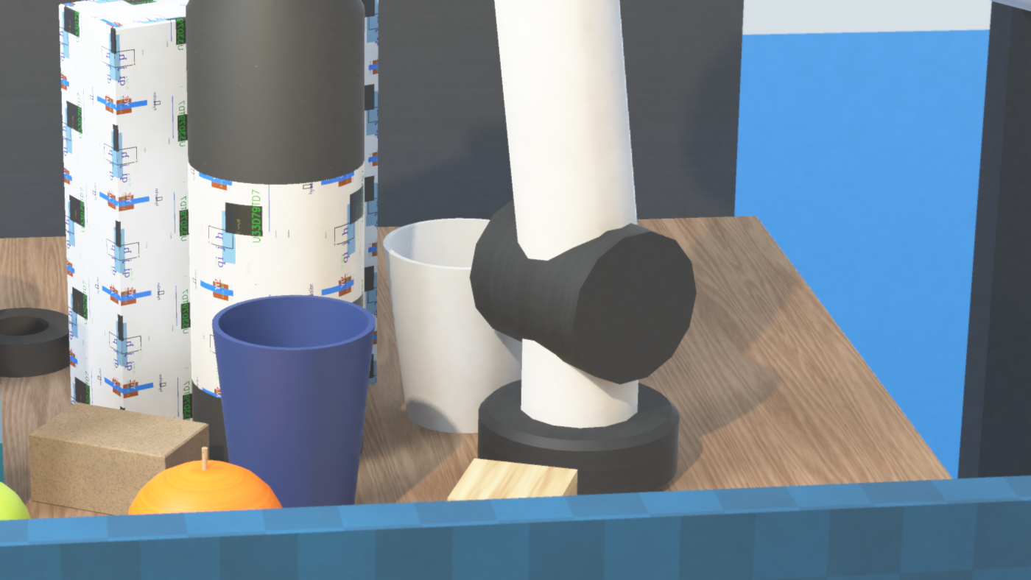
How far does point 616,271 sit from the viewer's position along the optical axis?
1477 mm

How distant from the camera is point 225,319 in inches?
56.89

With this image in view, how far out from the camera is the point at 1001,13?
294.2 cm

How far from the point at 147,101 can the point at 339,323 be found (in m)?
0.165

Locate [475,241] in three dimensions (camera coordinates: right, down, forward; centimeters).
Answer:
(-2.1, -2.6, 163.6)

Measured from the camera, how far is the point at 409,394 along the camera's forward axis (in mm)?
1609

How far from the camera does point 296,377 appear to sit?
4.605ft

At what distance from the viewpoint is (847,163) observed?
17.682 ft

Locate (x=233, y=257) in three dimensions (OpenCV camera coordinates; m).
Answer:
(-0.138, -0.016, 1.502)

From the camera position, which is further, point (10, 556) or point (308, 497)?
point (308, 497)

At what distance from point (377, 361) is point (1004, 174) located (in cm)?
138.6

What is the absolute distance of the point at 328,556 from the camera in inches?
37.29

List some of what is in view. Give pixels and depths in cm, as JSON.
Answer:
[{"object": "box", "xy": [107, 455], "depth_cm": 147.9}]

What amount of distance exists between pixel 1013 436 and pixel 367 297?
1531mm

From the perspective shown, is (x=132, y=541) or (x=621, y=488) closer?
(x=132, y=541)

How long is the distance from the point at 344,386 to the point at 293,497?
0.059m

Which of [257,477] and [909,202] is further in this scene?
[909,202]

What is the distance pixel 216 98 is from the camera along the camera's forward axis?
1.480 m
